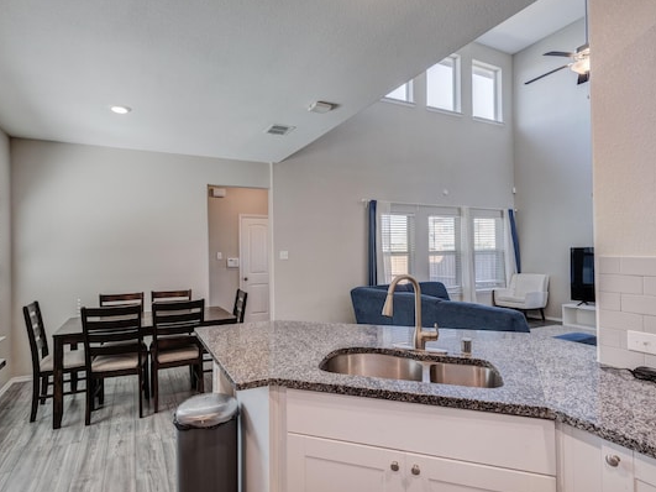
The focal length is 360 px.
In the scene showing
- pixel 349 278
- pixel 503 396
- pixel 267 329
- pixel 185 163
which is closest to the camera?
pixel 503 396

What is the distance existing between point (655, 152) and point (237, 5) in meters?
1.92

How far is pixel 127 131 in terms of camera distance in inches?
143

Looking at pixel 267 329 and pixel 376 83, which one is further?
pixel 376 83

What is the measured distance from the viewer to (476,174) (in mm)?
7093

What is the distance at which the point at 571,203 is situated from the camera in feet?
21.9

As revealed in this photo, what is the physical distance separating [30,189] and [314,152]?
3505 millimetres

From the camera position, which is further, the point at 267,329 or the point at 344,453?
the point at 267,329

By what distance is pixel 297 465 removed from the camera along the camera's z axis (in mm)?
1301

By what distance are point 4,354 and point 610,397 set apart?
473 cm

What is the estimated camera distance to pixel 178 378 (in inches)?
150

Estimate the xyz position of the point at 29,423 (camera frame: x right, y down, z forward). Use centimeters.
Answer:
(-237, 141, 275)

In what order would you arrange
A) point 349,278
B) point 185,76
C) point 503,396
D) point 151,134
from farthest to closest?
point 349,278 > point 151,134 > point 185,76 > point 503,396

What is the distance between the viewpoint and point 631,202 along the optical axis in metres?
1.43

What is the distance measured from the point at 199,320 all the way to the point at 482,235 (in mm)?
5837

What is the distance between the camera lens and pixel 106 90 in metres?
2.70

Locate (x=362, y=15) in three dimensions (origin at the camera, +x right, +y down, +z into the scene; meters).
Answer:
(0.18, -1.24, 1.98)

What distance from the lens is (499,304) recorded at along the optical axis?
705cm

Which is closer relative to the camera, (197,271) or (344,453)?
(344,453)

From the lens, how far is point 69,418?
9.33 ft

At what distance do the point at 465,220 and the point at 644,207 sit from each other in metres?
5.65

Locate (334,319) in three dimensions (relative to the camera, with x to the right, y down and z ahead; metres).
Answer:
(0.08, 1.10, 5.46)

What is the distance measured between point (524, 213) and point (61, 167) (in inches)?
303
